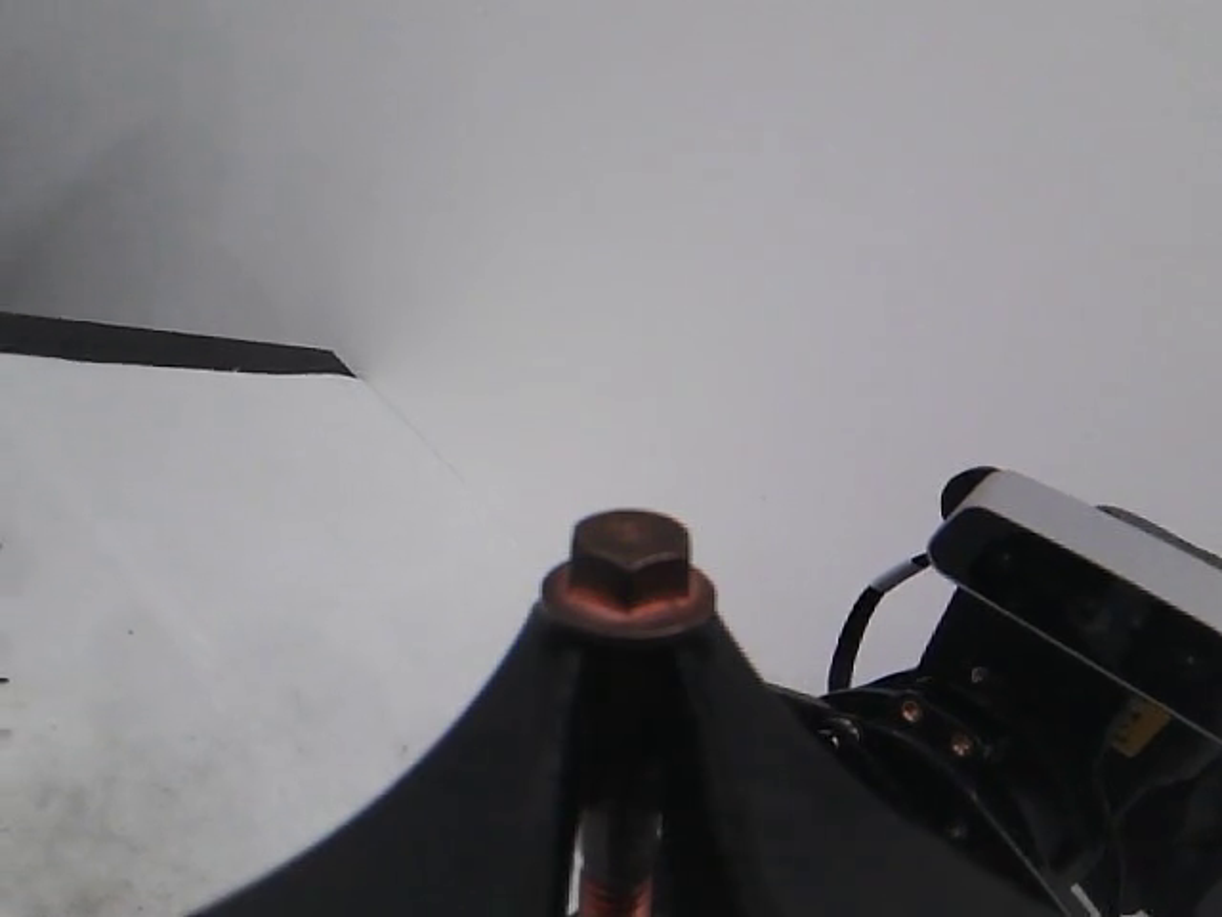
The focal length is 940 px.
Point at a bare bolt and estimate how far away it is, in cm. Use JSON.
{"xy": [631, 558], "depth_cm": 9.8}
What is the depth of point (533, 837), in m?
0.07
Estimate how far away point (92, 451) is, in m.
0.58
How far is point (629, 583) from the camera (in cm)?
9.7
